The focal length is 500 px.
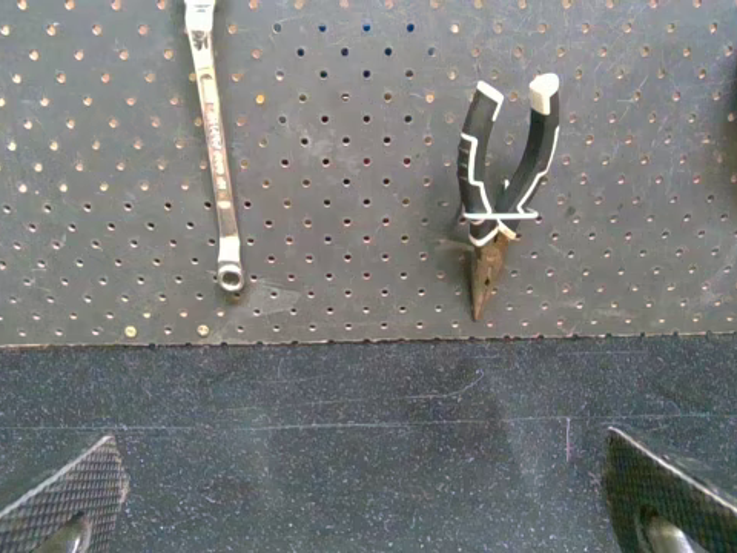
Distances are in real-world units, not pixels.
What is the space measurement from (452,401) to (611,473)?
22.8 centimetres

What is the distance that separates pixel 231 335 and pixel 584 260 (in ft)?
0.840

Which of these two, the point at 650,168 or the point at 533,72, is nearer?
the point at 533,72

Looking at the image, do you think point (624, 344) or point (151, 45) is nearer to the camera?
point (151, 45)

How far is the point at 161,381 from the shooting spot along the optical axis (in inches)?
12.93

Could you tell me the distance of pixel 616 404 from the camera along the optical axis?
1.035 ft

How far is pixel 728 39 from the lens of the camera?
302mm

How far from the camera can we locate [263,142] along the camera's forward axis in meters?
0.310

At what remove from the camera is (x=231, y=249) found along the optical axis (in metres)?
0.325

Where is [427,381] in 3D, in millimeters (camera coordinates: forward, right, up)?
(332, 39, -70)

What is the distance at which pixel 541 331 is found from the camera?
1.214 feet

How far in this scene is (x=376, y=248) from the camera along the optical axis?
340 mm

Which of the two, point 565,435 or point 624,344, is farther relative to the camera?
point 624,344

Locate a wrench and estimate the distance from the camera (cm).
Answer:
(221, 154), 30.2 cm

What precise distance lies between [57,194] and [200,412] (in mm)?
169

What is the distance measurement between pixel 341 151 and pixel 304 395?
0.158 metres

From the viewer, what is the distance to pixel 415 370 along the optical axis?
0.341m

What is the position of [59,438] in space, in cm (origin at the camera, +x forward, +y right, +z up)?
(28.5, -18.3, -9.6)
